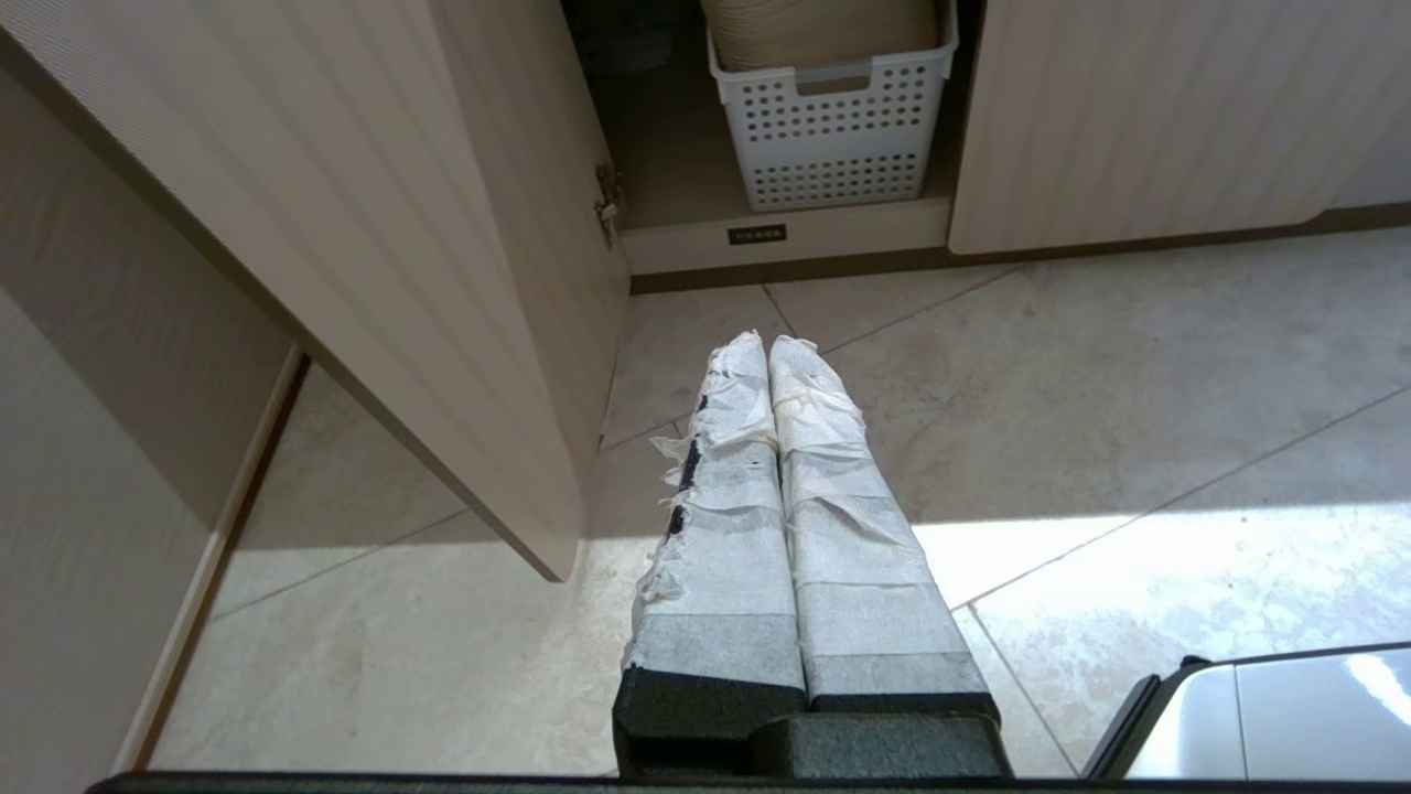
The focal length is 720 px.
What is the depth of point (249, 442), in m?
0.916
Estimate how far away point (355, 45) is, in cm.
42.6
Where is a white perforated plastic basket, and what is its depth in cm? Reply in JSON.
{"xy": [830, 147], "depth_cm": 84.1}
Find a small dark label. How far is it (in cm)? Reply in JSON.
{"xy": [746, 235], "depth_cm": 88.6}
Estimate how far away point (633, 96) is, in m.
1.136
